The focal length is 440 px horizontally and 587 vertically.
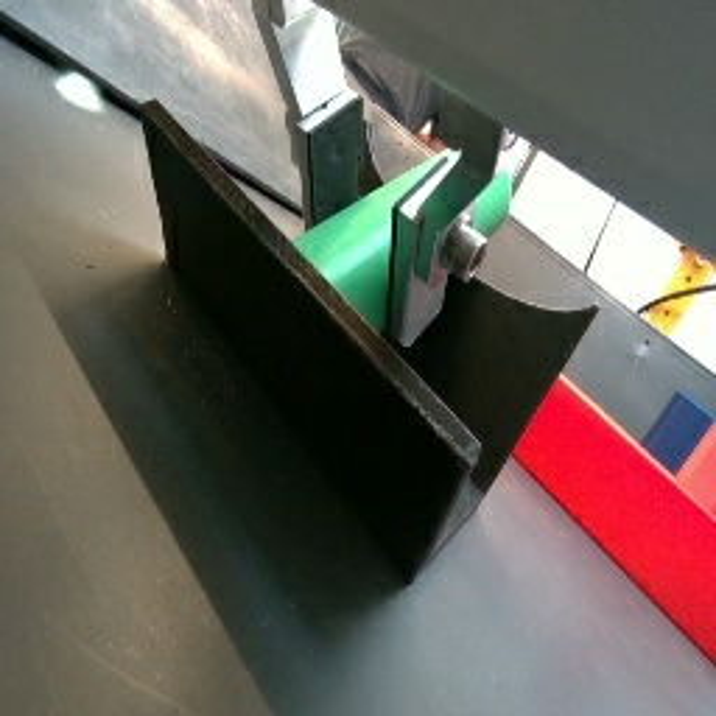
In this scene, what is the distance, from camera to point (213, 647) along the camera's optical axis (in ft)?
0.218

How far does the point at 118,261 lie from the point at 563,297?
0.550m

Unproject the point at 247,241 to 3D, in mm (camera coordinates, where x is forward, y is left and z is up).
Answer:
(108, 25, 22)

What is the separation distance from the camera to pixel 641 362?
0.517 metres

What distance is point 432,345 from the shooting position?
0.184 metres

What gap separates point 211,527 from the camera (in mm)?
83

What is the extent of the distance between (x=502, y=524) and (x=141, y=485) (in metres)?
0.153

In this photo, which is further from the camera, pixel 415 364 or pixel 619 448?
pixel 619 448

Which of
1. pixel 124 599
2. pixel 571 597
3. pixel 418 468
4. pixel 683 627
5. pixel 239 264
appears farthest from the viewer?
pixel 683 627

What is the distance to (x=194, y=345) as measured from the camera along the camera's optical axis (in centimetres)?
12.8

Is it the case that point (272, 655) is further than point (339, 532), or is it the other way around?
point (339, 532)

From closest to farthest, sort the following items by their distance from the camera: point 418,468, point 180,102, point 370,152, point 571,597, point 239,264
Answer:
point 418,468, point 239,264, point 571,597, point 370,152, point 180,102

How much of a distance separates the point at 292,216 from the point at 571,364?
369 mm

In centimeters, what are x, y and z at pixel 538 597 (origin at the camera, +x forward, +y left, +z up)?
(15.6, -6.8, -6.5)

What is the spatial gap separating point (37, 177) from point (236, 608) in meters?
0.131

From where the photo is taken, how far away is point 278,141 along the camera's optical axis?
435 millimetres

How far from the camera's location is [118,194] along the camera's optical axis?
17.6cm

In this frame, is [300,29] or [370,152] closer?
[300,29]

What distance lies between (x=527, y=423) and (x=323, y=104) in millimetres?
113

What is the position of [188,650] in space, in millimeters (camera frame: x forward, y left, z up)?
(64, 24, -32)

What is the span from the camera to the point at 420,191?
117 mm

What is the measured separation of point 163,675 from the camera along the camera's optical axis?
0.059 meters
